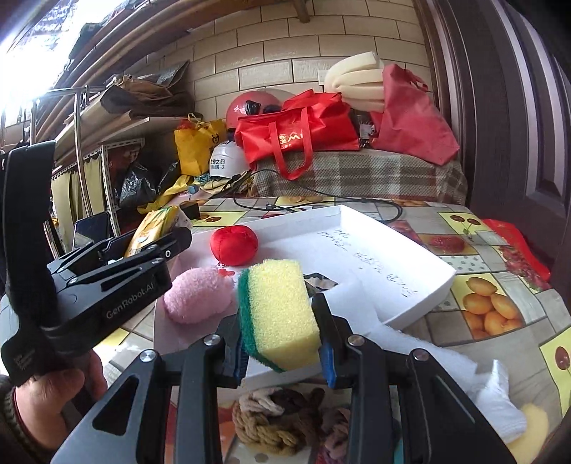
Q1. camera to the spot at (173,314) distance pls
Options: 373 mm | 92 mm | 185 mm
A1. 185 mm

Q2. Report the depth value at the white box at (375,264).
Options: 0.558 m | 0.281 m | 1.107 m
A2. 0.281 m

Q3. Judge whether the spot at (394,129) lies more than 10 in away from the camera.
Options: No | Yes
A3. Yes

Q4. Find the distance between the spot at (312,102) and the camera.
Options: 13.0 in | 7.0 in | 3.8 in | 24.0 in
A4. 24.0 in

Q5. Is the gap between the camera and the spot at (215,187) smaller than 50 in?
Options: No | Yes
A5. Yes

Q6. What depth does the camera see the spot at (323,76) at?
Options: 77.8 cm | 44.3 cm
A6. 77.8 cm

